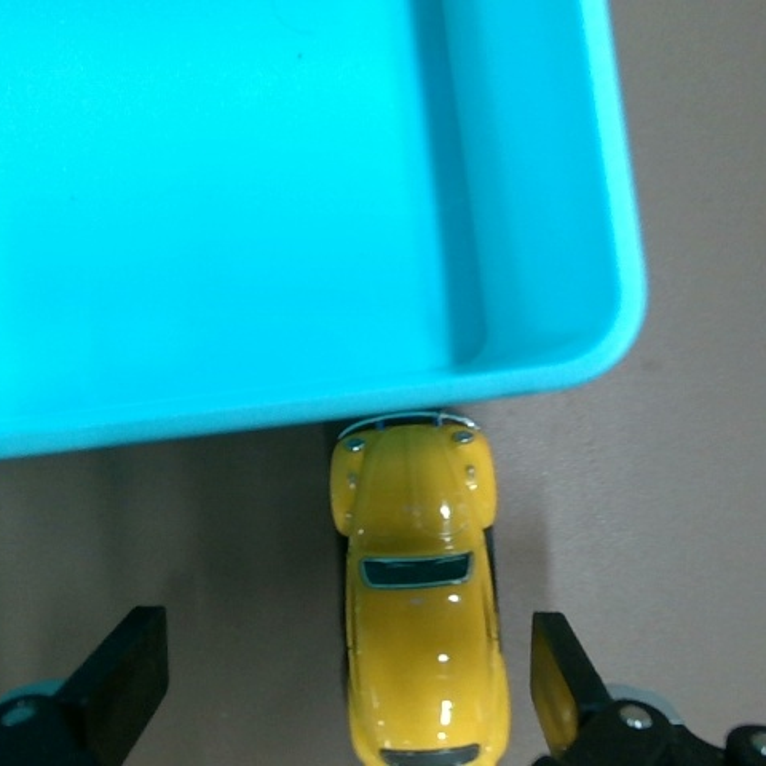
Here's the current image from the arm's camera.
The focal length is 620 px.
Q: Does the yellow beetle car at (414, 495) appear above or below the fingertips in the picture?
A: above
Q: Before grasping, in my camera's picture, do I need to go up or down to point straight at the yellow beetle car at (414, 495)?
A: up
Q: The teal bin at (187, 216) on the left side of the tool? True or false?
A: true
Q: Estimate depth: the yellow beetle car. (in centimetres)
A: 15.3 cm
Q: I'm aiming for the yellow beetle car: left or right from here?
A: right
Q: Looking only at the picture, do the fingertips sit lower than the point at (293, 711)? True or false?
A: false
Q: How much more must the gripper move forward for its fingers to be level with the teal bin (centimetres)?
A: 3.1 cm
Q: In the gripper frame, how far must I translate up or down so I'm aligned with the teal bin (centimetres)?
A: 11.2 cm up
